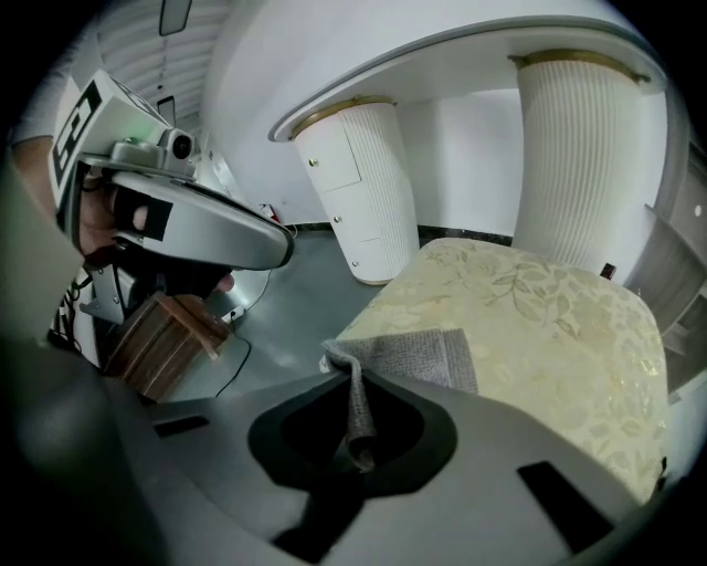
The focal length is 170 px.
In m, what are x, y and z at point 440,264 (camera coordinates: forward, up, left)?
(0.178, 0.025, -0.096)

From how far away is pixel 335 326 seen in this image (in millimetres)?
733

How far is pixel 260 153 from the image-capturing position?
1.35m

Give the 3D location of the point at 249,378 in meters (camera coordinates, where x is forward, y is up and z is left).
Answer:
(0.639, -0.428, 0.499)

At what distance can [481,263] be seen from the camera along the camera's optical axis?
0.16m

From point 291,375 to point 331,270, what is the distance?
26.62 inches

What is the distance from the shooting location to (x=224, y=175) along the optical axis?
224.5 centimetres

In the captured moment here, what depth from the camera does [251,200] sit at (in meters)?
2.23

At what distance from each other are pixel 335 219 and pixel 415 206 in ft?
1.76

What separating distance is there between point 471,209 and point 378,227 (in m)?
0.53

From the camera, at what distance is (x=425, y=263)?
0.621 ft

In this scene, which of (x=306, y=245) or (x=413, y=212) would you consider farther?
(x=306, y=245)

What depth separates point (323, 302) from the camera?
34.58 inches

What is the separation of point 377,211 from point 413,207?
0.21m

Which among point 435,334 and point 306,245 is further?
point 306,245

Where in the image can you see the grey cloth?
[418, 358]

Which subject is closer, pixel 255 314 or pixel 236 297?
pixel 255 314

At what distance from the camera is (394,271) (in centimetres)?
76.5
